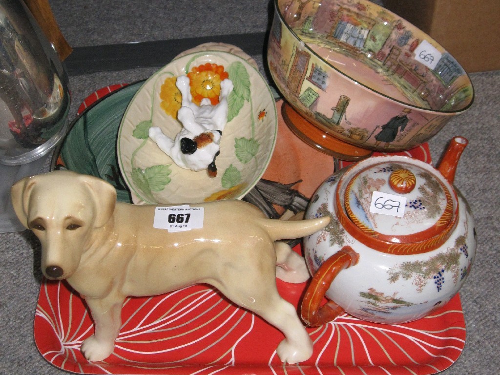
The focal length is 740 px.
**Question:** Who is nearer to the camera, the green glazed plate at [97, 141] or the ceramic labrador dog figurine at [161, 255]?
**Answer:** ceramic labrador dog figurine

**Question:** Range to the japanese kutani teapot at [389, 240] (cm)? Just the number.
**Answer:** 58.5

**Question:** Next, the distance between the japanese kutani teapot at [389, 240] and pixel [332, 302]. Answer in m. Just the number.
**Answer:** 0.089

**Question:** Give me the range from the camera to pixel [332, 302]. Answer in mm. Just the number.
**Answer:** 641

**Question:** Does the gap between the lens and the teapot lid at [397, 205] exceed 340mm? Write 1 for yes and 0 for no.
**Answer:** 1

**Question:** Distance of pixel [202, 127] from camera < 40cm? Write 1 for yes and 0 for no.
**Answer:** 0

